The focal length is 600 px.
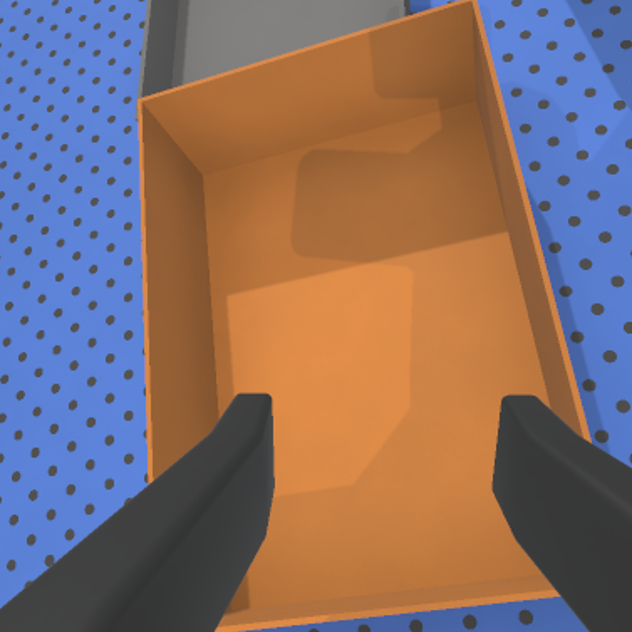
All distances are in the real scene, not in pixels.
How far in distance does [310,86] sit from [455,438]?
17.3 cm

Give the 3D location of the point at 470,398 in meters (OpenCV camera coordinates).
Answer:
(0.067, 0.036, 0.256)

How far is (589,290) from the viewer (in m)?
0.260

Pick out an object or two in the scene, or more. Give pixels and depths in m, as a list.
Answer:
- bin (354, 310): 0.285 m

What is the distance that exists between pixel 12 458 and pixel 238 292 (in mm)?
148

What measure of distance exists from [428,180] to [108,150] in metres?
0.194

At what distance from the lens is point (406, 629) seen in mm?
235

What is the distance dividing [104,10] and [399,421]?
334mm

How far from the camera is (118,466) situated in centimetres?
29.6

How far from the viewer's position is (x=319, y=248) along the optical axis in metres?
0.301

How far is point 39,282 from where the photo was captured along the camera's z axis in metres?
0.349

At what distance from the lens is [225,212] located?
0.325 meters

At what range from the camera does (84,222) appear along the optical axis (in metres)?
0.354

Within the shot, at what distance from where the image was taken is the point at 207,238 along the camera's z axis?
0.322 meters

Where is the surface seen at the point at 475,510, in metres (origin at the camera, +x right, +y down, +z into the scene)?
(0.066, 0.080, 0.240)
